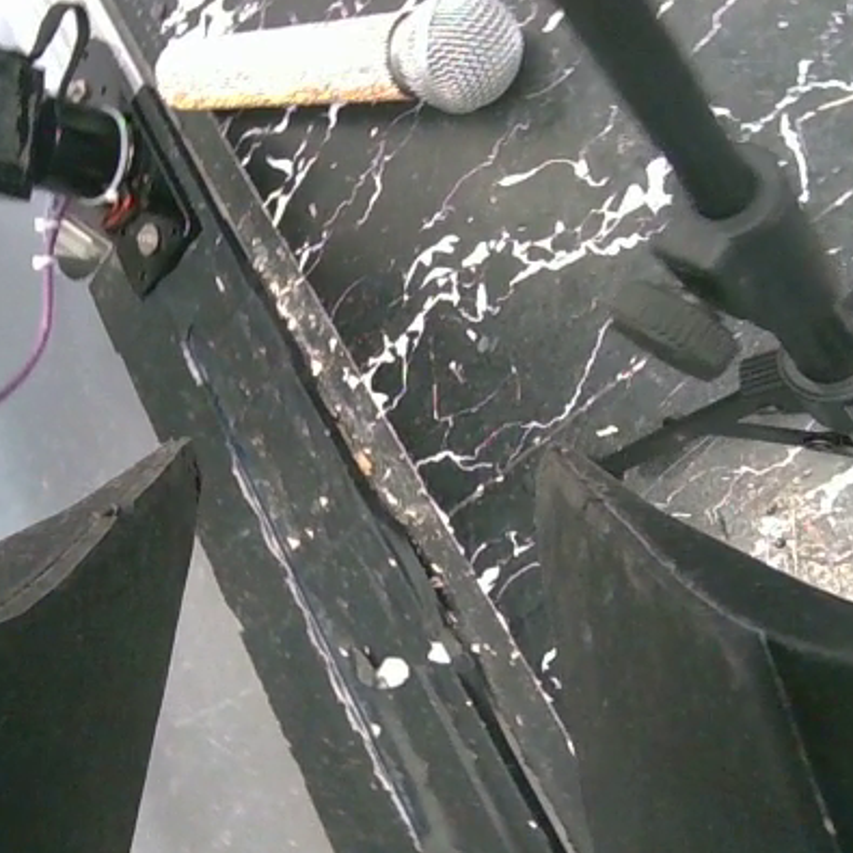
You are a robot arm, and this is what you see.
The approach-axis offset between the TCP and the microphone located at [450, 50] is 23.5 centimetres.
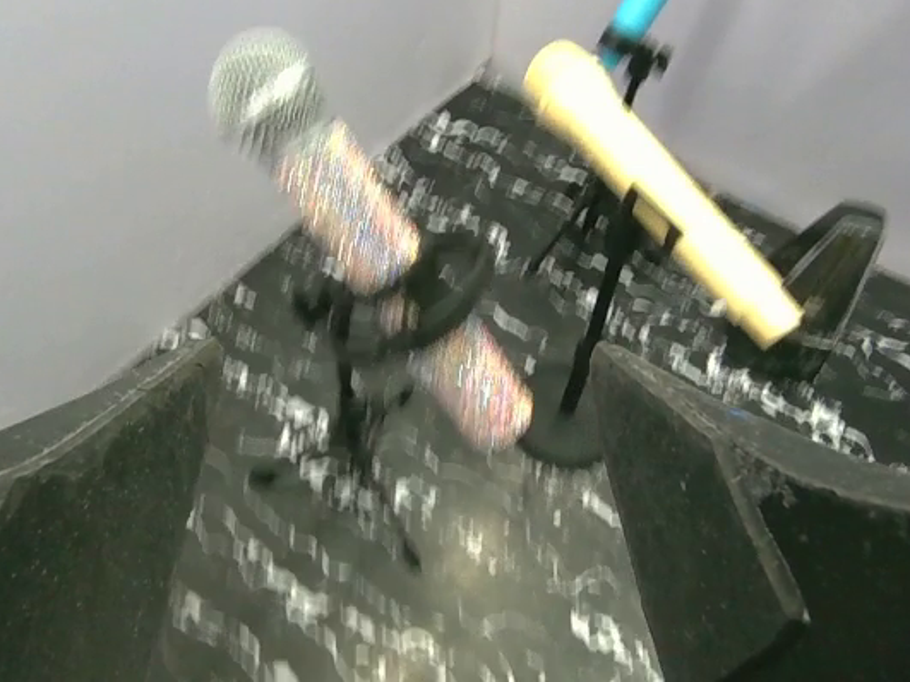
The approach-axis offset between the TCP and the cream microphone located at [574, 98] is 28.0 centimetres.
